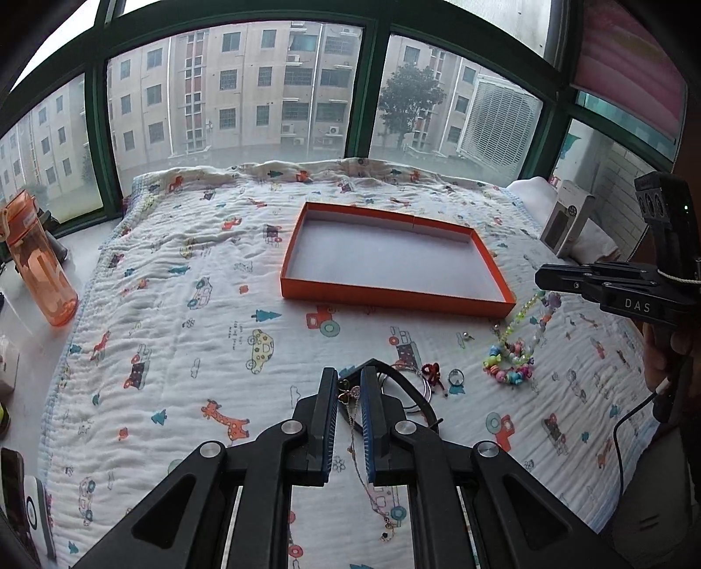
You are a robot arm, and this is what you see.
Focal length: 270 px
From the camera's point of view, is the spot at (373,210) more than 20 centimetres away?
Yes.
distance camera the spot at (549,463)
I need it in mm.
That's 187 millimetres.
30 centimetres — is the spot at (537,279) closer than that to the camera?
Yes.
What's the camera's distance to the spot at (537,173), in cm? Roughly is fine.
67 centimetres from the camera.
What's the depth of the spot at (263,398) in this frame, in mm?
222 millimetres.
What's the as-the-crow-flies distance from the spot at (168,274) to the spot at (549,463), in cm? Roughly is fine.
Somewhere around 52 centimetres.
